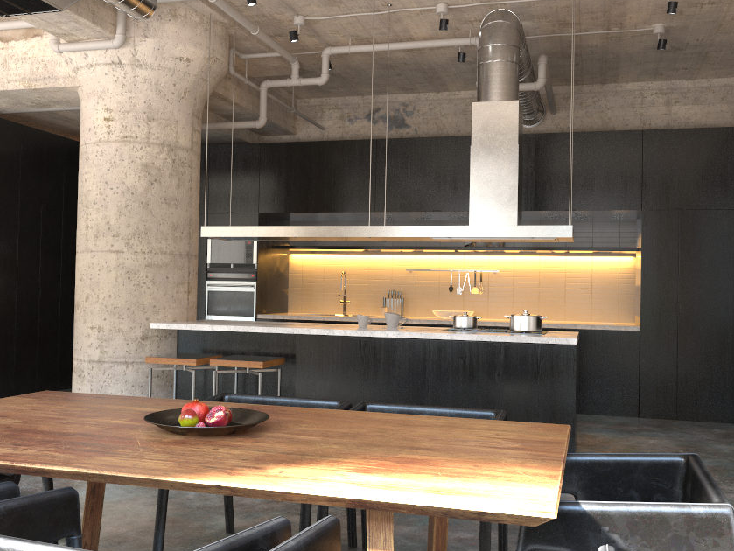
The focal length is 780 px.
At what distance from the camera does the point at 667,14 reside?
692 cm

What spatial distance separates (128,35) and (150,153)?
0.99 meters

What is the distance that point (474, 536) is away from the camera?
4.02 metres

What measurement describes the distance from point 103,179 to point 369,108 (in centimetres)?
428

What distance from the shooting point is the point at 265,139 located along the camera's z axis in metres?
10.5

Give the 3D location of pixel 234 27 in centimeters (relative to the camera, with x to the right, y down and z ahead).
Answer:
(-122, -228, 714)

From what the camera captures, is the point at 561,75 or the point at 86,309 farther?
the point at 561,75

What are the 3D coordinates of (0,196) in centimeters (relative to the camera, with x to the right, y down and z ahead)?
(-390, -84, 828)

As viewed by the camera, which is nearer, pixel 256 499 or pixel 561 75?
pixel 256 499

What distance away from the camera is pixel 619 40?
766 centimetres

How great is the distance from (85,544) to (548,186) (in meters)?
6.40

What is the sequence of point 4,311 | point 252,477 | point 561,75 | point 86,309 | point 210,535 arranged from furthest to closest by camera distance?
point 561,75 → point 4,311 → point 86,309 → point 210,535 → point 252,477

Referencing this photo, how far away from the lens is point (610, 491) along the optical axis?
265 cm

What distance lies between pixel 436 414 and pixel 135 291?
3.93 m

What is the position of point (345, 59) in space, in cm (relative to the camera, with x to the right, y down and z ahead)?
(-24, -237, 849)

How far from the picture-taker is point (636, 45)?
778 centimetres

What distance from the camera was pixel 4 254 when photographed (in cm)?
835

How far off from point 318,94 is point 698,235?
4956 mm

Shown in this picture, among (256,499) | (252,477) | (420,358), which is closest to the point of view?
(252,477)

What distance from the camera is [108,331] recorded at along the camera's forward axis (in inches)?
262

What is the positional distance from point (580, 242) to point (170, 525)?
6513mm

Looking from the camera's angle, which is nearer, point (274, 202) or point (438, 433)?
point (438, 433)

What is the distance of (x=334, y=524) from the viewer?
190cm
